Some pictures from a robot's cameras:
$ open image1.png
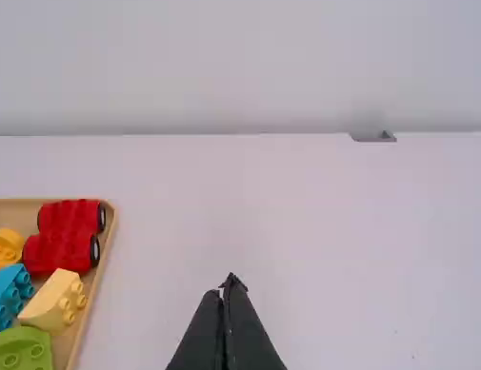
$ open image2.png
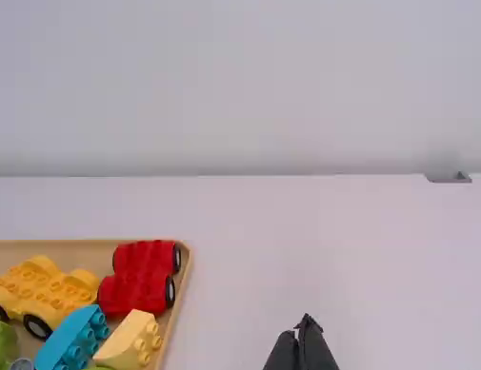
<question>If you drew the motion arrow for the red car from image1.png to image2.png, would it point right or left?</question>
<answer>right</answer>
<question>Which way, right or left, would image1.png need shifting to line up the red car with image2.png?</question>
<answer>right</answer>
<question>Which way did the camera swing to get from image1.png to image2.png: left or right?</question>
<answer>left</answer>
